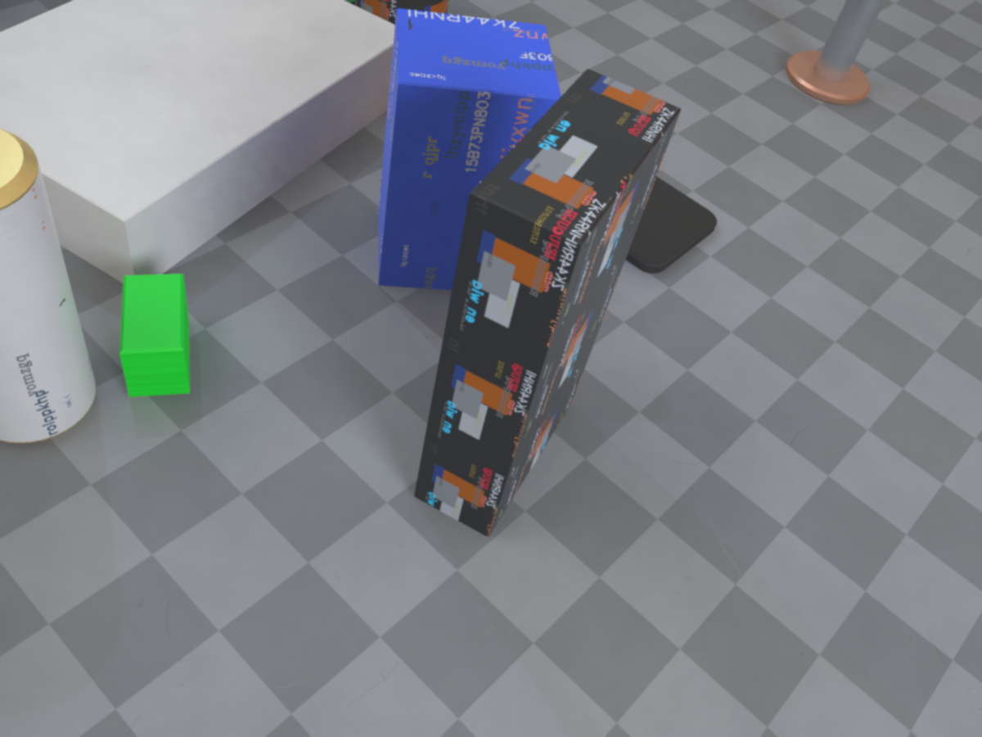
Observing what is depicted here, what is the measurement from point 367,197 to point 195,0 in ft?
0.547

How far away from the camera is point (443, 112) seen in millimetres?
414

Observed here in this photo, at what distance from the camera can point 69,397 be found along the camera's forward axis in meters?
0.390

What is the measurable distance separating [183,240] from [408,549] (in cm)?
20.8

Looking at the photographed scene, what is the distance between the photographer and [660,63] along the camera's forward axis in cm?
70.0

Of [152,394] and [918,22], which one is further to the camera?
[918,22]

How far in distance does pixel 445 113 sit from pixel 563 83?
27.0 centimetres

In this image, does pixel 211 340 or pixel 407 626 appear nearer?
pixel 407 626

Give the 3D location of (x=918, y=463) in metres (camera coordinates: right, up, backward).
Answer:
(0.224, -0.050, -0.476)

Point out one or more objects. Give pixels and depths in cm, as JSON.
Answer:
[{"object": "box", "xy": [451, 131], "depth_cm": 42.2}]

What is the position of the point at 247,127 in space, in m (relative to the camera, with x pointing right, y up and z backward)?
(-0.131, 0.129, -0.488)

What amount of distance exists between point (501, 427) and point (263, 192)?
0.250 m

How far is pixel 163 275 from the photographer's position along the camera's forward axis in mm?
430

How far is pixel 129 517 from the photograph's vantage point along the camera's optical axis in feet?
1.257

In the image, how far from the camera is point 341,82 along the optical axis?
1.754 ft

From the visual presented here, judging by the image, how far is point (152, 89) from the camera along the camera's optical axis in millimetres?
496

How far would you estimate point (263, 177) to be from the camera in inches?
20.18

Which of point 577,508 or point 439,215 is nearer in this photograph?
point 577,508
